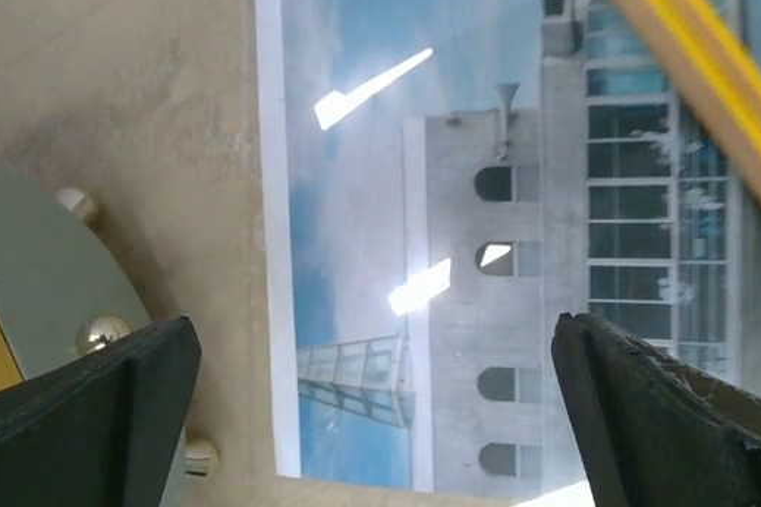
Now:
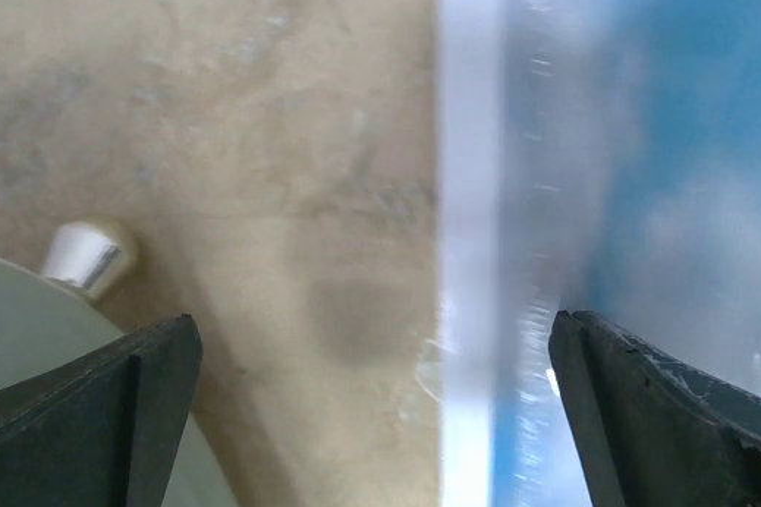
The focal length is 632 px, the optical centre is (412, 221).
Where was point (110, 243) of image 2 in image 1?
[85, 196]
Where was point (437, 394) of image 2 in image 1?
[268, 247]
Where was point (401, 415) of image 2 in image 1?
[251, 267]
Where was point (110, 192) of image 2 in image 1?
[83, 180]
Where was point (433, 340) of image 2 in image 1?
[261, 215]
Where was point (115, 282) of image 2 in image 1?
[87, 221]
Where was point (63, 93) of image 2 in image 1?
[57, 129]
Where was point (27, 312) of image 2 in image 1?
[45, 206]
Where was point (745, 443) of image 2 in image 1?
on the gripper
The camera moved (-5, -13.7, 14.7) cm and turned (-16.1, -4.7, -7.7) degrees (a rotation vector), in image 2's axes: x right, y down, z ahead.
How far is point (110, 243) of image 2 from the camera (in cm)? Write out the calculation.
Match in image 1: (85, 196)
Lens distortion: small
Corrected for the turn = (85, 196) rotated by (16.1, 4.7, 7.7) degrees = (149, -26)
Disparity in y = -26 - 243 = -269 px
Pixels from centre = -26 - 221 = -247 px
Depth = (focal length * move down - pixels from centre * move ahead) / disparity = (632 * (-13.7) - (-247) * 14.7) / (-269) = (-8658.4 - (-3630.9)) / (-269) = -5027.5 / (-269) = 18.7 cm
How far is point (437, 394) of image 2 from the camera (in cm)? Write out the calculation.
Match in image 1: (268, 247)
Lens distortion: small
Corrected for the turn = (268, 247) rotated by (16.1, 4.7, 7.7) degrees = (328, 51)
Disparity in y = 51 - 394 = -343 px
Pixels from centre = 51 - 221 = -170 px
Depth = (focal length * move down - pixels from centre * move ahead) / disparity = (632 * (-13.7) - (-170) * 14.7) / (-343) = (-8658.4 - (-2499)) / (-343) = -6159.4 / (-343) = 18.0 cm
